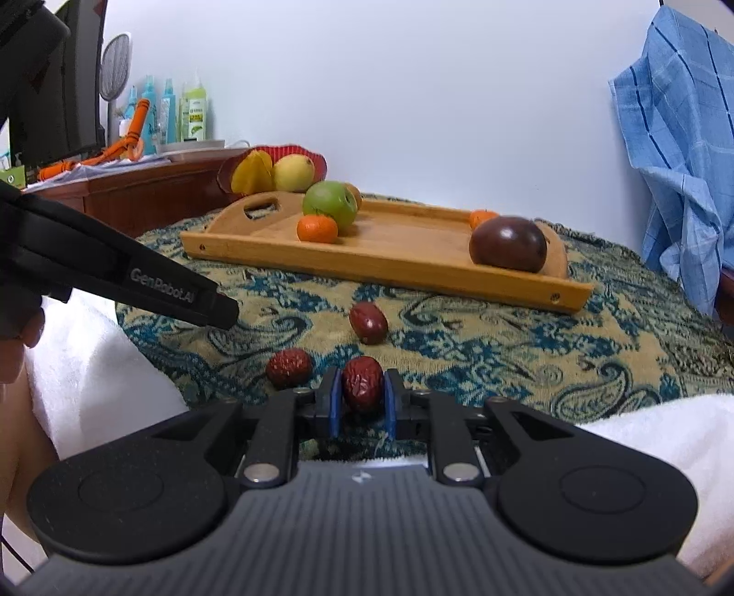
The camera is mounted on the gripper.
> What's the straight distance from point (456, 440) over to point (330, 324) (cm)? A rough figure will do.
around 17 cm
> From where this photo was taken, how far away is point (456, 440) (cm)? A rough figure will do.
around 7 cm
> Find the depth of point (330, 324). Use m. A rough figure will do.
around 0.23 m
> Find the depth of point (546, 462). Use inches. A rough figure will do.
around 2 in
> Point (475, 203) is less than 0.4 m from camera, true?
no
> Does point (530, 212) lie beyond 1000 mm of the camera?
no
